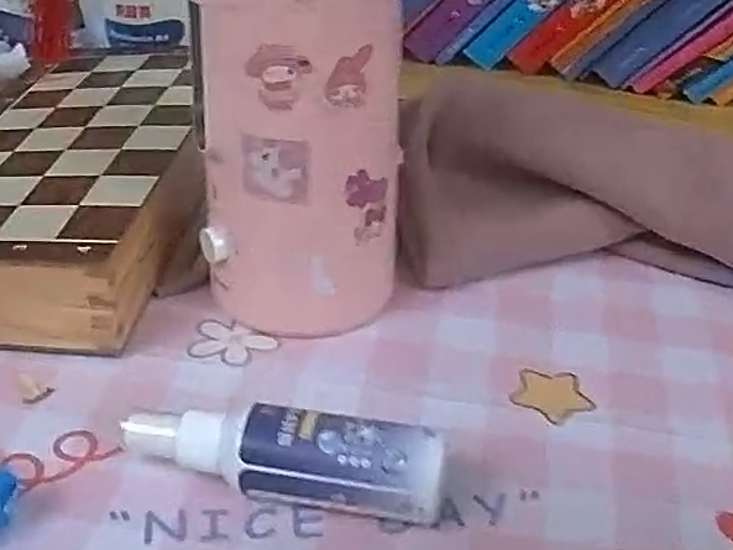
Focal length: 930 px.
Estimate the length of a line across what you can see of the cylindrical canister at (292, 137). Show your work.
Real size ≈ 8.1 cm
Opposite edges: (204, 141), (398, 133)
Size in the image = √((398 - 204)² + (141 - 133)²) = 194 px
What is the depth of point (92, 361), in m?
0.407
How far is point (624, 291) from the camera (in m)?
0.445
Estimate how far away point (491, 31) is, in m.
0.556
